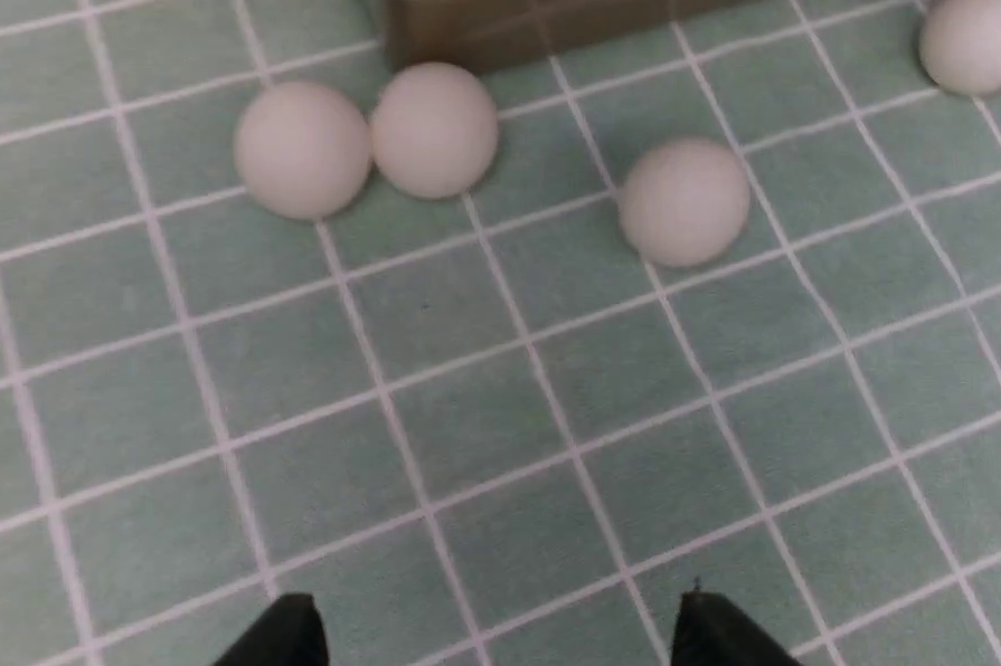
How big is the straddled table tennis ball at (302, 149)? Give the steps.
Real size ≈ 3.9 cm
Edge pixels: (302, 82), (302, 218)
Apparent size = 218 - 82 = 136 px
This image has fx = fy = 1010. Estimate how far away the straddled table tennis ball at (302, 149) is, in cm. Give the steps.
Depth = focal length × real size / apparent size = 1010 × 3.9 / 136 = 29.0 cm
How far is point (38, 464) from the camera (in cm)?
28.1
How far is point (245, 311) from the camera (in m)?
0.305
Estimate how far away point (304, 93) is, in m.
0.294
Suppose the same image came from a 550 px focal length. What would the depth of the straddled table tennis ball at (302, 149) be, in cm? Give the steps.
Depth = focal length × real size / apparent size = 550 × 3.9 / 136 = 15.8 cm
